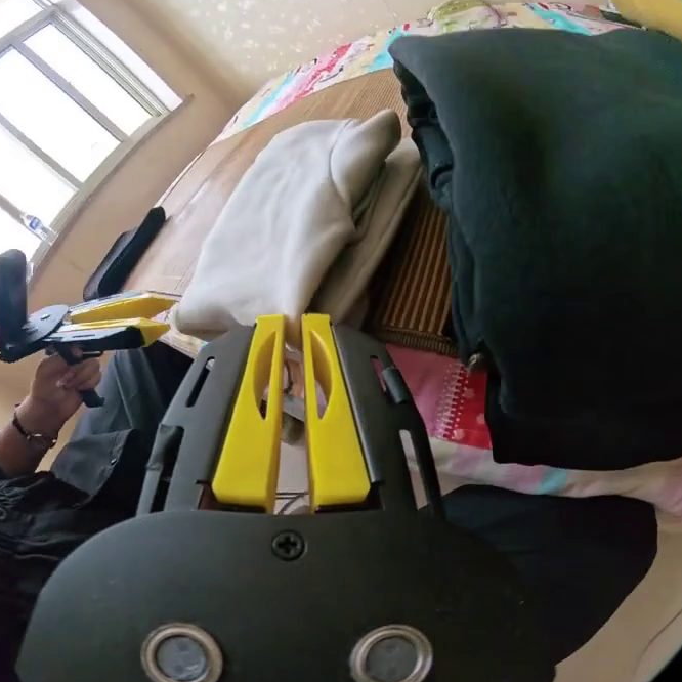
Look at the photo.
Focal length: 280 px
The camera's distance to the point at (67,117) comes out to 97.1 cm.
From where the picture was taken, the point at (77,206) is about 114.4 cm away.
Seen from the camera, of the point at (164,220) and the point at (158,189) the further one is the point at (158,189).
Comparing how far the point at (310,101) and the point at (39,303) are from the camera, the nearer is the point at (310,101).
